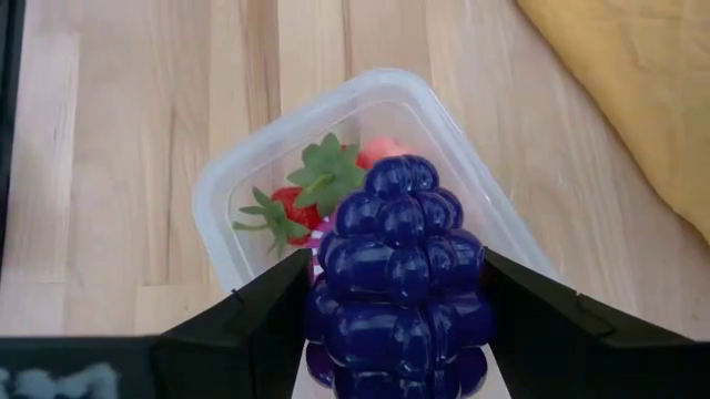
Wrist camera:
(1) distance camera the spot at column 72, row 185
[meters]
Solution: 0.227 meters
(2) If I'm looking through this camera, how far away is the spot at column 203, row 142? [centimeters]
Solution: 22.2 centimeters
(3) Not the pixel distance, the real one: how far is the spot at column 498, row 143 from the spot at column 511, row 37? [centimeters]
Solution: 6.8 centimeters
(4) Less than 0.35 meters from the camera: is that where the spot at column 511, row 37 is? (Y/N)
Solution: Y
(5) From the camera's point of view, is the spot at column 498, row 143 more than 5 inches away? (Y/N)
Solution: Y
